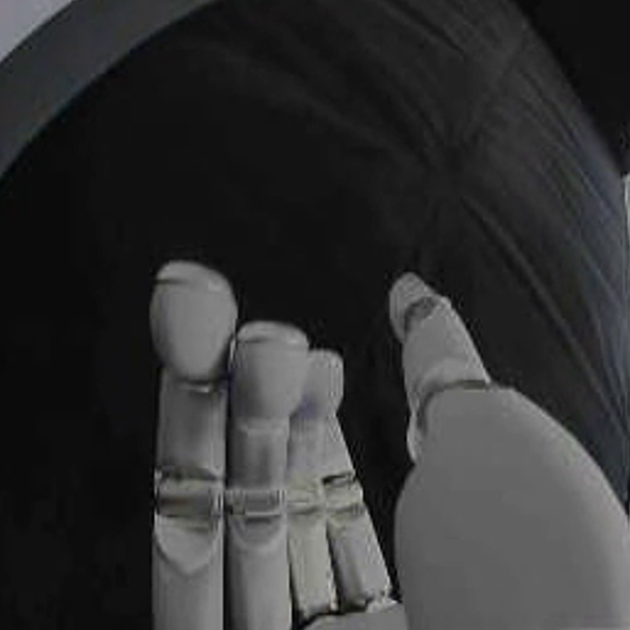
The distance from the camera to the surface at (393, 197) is 81.9 centimetres.
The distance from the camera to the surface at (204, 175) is 66.7 centimetres.
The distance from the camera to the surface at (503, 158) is 108.5 centimetres.
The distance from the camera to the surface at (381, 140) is 86.6 centimetres.
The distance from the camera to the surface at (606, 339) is 105.1 centimetres.
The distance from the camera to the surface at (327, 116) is 82.6 centimetres.
